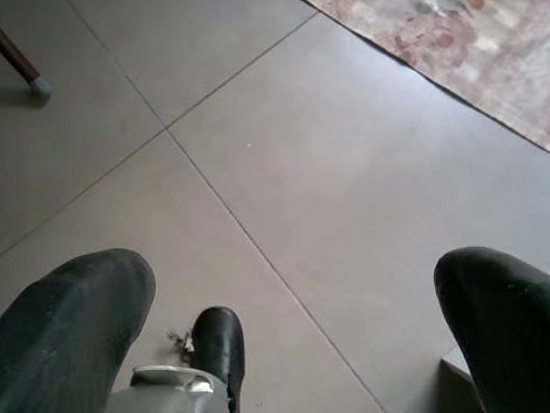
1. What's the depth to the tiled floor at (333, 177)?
Approx. 27.1 in.
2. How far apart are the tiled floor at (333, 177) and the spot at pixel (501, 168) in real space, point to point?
Approx. 9.6 in.
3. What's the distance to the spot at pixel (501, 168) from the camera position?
Approx. 26.9 in.
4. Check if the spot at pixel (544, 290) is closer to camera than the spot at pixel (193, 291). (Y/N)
Y.
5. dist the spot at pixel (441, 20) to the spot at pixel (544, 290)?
Approx. 29.0 in.
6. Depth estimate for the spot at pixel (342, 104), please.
Approx. 27.7 in.
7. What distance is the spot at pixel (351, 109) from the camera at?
Approx. 27.7 in.
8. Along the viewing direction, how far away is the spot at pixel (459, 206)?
Approx. 26.7 in.
